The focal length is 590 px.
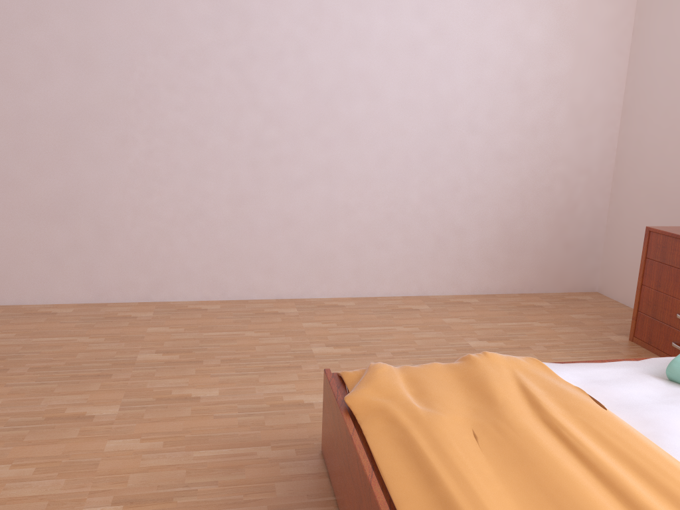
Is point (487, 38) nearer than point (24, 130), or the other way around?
point (24, 130)

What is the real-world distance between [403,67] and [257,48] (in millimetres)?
858

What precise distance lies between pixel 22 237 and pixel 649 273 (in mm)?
3381

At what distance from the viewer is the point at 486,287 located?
392cm

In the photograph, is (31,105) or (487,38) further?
(487,38)

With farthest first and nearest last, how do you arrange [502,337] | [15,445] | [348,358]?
[502,337]
[348,358]
[15,445]

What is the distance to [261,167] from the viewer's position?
3465mm

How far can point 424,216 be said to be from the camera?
3.73 m

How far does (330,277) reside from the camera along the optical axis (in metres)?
3.70

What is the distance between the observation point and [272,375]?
2.57m

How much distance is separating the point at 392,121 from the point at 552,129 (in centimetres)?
106

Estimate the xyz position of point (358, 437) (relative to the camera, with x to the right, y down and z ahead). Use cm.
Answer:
(5, 47, 152)

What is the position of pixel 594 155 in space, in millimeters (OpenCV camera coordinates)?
(1667, -650, 3855)

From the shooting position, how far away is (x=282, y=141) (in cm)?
345

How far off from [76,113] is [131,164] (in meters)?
0.39

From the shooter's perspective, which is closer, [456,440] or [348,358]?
[456,440]

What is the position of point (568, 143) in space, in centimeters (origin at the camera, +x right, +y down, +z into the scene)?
(147, -72, 380)

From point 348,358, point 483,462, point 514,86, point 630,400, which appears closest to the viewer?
point 483,462

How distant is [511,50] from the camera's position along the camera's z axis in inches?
142

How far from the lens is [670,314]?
2875 millimetres

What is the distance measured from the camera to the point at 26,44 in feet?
10.1

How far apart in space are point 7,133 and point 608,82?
358cm

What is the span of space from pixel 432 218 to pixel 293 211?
886mm
